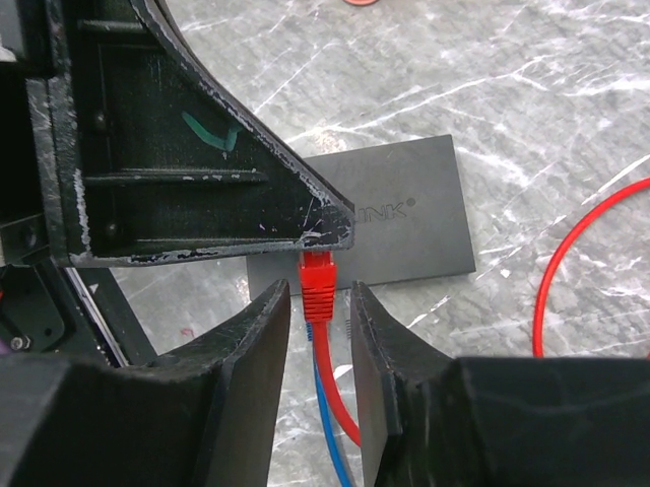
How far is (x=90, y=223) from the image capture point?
4.15 inches

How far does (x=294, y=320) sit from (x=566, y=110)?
26.2 cm

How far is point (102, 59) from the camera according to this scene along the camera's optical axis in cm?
10.8

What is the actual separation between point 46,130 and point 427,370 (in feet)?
0.341

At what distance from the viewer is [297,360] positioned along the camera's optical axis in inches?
11.81

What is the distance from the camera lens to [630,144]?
29.2 cm

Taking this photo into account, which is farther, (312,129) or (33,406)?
(312,129)

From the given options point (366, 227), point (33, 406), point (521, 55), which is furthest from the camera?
point (521, 55)

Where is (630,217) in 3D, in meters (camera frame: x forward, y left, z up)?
(0.285, -0.214, 0.017)

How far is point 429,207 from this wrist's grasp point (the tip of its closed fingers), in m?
0.154

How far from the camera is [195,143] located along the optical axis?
0.390 feet

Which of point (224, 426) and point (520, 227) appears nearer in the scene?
point (224, 426)

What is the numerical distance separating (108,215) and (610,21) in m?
0.379

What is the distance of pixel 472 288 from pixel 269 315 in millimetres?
221

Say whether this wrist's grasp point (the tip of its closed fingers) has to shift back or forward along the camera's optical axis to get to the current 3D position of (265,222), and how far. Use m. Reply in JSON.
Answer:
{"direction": "back", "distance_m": 0.021}

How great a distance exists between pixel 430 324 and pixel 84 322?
10.89 inches

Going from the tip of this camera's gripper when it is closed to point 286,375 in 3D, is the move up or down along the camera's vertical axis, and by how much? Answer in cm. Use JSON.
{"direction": "down", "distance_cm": 8.2}

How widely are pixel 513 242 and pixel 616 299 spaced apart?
3.13 inches

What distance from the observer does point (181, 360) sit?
76 mm

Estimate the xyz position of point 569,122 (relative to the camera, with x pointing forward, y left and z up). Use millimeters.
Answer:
(300, -179, 90)

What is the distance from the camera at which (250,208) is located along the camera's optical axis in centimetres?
12.7

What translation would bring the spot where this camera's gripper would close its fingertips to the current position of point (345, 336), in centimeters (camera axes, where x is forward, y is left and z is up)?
(14.9, -1.5, -5.2)

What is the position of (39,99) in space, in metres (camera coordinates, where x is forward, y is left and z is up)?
(0.095, 0.071, 0.034)

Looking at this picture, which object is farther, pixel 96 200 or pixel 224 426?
pixel 96 200

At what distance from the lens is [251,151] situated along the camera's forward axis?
0.403ft

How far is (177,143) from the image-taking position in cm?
11.8

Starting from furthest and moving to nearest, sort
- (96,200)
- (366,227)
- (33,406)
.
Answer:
(366,227) → (96,200) → (33,406)
